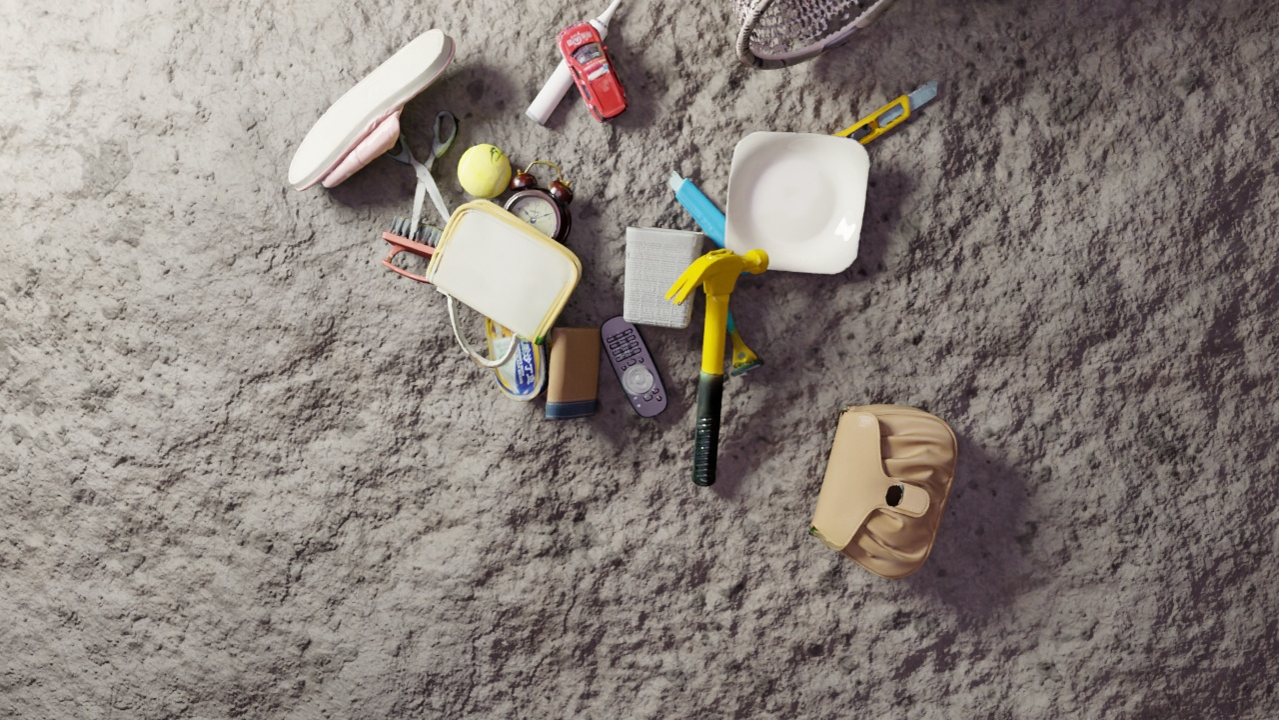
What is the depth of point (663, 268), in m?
1.065
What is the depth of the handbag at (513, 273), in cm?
110.0
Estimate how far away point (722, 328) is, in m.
1.121
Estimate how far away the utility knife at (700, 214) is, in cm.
113.0
